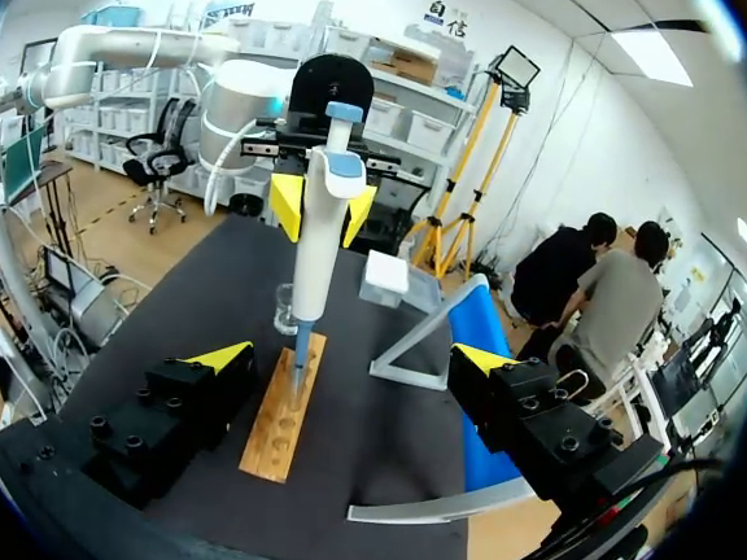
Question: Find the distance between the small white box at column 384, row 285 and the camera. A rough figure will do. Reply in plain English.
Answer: Around 629 millimetres.

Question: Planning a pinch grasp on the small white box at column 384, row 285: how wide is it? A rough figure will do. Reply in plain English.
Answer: Best guess: 107 millimetres.

